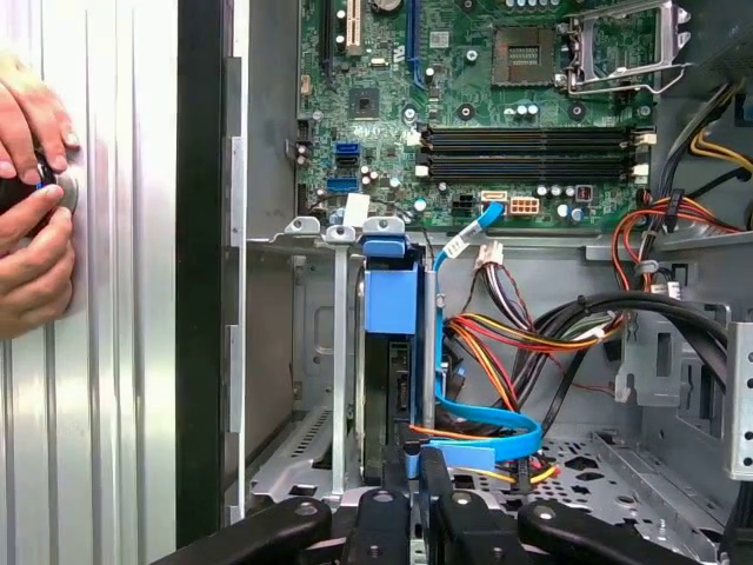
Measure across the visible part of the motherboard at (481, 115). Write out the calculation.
Real size ≈ 24.5 cm
Endpoints: (299, 115), (652, 115)
Size in the image = 652 - 299 = 353 px
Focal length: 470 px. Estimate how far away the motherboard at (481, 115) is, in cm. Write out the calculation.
Depth = focal length × real size / size in the image = 470 × 24.5 / 353 = 32.6 cm
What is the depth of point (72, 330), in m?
0.383
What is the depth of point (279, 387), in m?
0.312
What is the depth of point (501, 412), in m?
0.231
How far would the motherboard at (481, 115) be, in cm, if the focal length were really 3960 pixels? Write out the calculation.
Depth = focal length × real size / size in the image = 3960 × 24.5 / 353 = 274.8 cm
